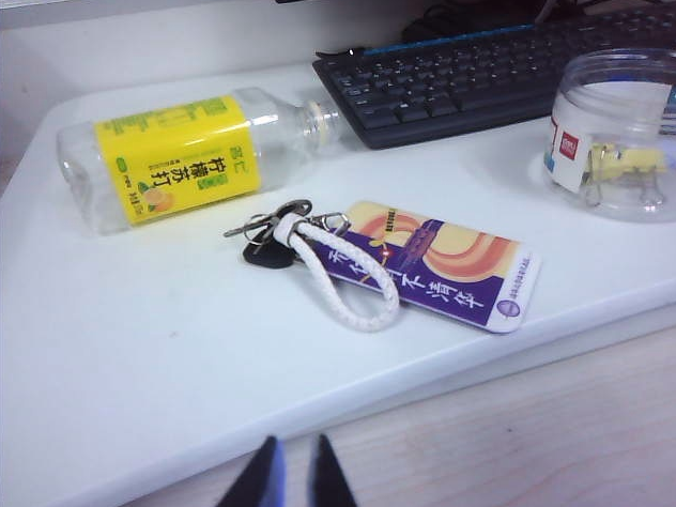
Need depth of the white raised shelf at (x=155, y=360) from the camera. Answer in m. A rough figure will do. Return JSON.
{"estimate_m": 0.22}
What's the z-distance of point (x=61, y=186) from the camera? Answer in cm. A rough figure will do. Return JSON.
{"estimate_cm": 36}
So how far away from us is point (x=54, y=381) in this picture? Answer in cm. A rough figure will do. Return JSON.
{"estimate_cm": 22}
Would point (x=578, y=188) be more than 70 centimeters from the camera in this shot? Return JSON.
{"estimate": false}
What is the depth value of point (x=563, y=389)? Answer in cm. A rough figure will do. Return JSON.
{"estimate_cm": 26}
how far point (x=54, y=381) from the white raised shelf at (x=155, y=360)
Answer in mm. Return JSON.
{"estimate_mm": 44}
